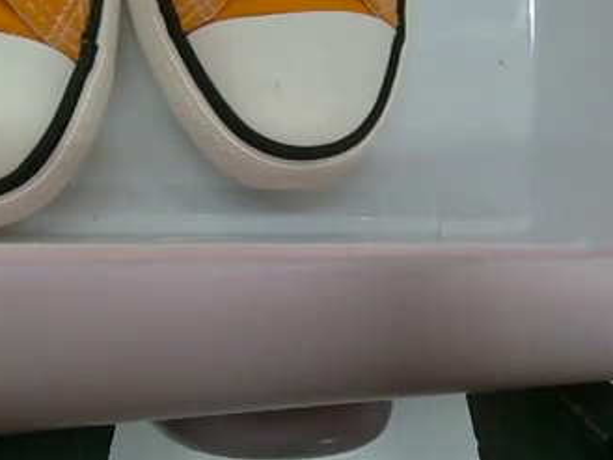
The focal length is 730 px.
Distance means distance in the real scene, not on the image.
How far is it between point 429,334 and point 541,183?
194mm

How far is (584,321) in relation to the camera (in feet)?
0.29

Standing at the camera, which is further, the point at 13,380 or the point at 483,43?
the point at 483,43

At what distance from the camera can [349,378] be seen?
80 millimetres

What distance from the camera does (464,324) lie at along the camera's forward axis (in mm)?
83

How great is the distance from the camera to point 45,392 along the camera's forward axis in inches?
2.81

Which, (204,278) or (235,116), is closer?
(204,278)

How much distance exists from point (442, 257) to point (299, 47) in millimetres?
125

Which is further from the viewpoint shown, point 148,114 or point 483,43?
point 483,43

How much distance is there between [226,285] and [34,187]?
12.2cm

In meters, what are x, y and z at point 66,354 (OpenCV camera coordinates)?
(-0.023, 0.012, 0.071)

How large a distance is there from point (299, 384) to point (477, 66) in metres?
0.21

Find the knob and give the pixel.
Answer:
[272,432]

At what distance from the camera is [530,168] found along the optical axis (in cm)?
26.4

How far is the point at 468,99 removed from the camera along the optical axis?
25.9 centimetres

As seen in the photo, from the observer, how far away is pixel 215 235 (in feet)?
0.78

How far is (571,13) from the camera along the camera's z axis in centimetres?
25.1

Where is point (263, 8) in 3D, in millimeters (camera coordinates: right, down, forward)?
(-11, -58, 192)
